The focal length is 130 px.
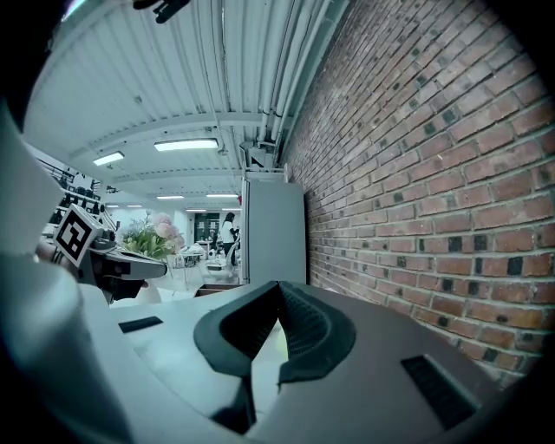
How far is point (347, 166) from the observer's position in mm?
669

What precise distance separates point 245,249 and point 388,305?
97.2 cm

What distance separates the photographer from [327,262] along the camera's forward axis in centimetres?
89.0

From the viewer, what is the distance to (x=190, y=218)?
155.67 inches

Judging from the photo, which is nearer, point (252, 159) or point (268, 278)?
point (268, 278)

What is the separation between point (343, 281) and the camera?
2.268 feet

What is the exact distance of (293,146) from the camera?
1.71 metres

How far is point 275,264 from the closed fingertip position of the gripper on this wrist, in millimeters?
1007

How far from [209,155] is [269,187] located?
2.78 metres

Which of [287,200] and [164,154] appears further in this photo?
[164,154]

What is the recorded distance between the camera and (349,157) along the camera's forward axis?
2.124ft

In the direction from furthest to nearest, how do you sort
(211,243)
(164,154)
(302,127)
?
1. (211,243)
2. (164,154)
3. (302,127)

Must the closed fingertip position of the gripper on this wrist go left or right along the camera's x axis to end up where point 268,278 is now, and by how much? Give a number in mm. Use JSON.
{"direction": "left", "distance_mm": 73}

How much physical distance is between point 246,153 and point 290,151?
96.6cm

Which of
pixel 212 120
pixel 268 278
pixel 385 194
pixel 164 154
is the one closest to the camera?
pixel 385 194

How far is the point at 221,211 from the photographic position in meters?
4.18

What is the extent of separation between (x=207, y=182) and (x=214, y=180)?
0.25 meters

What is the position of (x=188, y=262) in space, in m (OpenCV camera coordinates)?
(-2.851, 1.403, 3.611)

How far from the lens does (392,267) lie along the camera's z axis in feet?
1.30

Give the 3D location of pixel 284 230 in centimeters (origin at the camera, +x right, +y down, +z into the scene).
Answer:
(5.8, 10.1, 111.0)

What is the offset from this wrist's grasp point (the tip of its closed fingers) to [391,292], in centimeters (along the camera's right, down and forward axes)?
(45.3, 23.9, 27.3)

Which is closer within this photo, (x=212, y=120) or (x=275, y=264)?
(x=275, y=264)

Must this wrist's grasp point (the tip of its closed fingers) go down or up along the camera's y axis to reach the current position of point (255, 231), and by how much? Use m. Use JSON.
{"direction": "down", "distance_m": 0.058}

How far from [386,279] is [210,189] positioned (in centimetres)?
468.2

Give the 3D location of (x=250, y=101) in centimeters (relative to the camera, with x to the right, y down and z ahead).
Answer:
(-41.6, -174.3, 156.3)

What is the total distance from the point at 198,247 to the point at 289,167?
2334mm

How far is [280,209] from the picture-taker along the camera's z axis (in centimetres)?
112.7
